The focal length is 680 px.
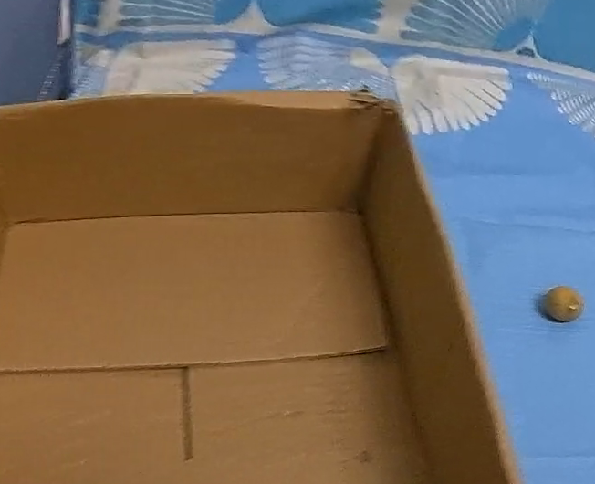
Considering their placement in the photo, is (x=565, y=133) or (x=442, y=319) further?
(x=565, y=133)

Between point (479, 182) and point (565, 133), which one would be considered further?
point (565, 133)

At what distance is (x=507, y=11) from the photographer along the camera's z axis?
26.16 inches

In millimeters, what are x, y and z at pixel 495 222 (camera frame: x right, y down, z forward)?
(160, -18, 537)

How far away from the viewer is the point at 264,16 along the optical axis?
679 mm

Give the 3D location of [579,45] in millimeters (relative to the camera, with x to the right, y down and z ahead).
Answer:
(299, -227, 681)

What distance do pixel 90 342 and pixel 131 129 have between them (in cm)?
13.8

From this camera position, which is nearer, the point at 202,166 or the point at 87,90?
the point at 202,166

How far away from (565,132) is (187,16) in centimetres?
39.8

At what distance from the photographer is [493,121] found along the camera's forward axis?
0.631 meters

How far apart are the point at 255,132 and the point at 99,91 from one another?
0.286m

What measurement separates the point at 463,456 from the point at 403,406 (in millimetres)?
80

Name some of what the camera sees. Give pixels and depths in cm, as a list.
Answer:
- open cardboard box (466, 338): 30.2 cm
- yellow-green fruit (562, 303): 45.9 cm

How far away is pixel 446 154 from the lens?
0.593 m

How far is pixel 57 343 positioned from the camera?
40.2 cm

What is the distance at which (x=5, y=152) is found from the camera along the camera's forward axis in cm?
42.4

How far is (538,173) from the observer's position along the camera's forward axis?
23.02 inches

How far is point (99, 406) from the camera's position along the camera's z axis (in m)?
0.375
